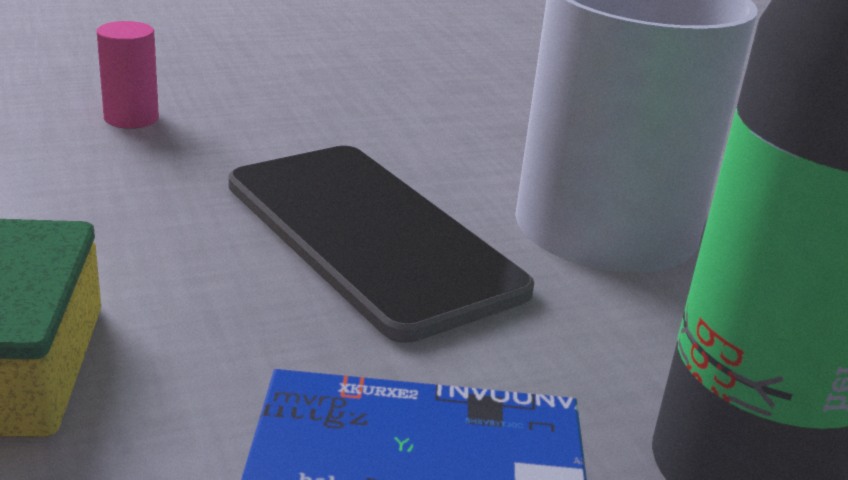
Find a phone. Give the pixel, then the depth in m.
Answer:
(380, 242), 0.403 m

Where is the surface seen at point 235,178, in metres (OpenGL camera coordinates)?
(-0.082, 0.027, -0.441)

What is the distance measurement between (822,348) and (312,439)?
13.5 cm

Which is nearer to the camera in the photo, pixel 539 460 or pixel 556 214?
pixel 539 460

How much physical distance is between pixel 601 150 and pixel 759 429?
14.4 cm

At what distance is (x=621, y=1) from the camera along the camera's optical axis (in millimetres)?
438

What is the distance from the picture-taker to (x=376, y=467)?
0.21 metres

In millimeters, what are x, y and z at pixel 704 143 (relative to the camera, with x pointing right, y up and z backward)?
(109, 38, -394)

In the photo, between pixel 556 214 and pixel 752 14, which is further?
pixel 556 214

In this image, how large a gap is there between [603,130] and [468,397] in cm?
18.3

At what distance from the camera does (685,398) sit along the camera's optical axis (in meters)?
0.30

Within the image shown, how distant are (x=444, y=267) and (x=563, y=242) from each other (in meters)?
0.06

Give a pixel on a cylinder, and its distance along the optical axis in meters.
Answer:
(128,74), 0.480 meters

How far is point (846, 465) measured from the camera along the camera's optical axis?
287mm

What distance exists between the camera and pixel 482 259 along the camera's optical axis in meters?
0.40

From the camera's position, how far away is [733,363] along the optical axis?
0.904ft

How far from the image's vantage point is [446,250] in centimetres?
40.2

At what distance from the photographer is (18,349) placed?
0.935ft
